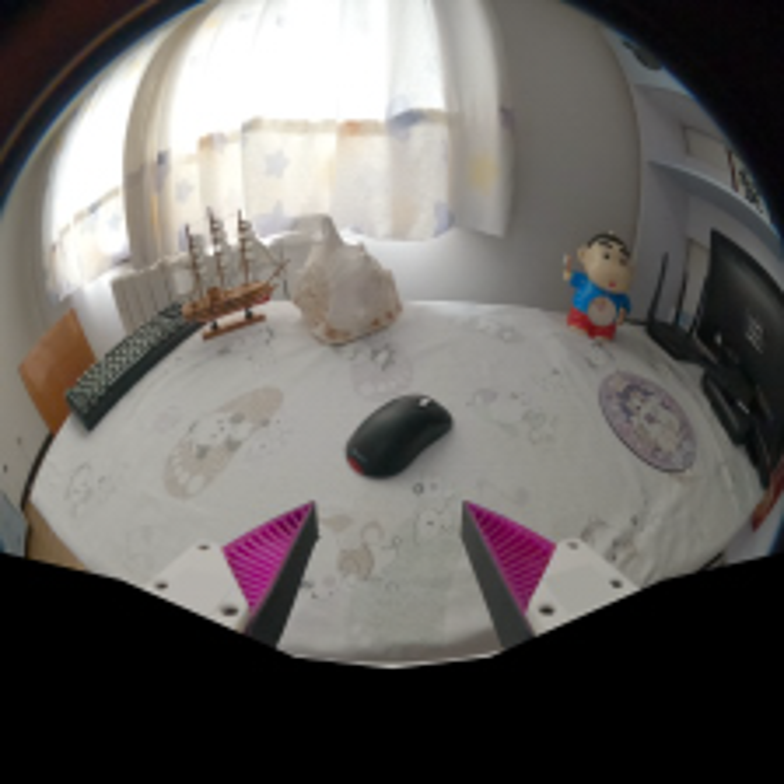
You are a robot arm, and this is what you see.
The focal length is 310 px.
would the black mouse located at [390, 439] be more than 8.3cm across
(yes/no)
no

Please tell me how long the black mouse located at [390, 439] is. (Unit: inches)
4.3

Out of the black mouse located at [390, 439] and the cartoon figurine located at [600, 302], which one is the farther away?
cartoon figurine

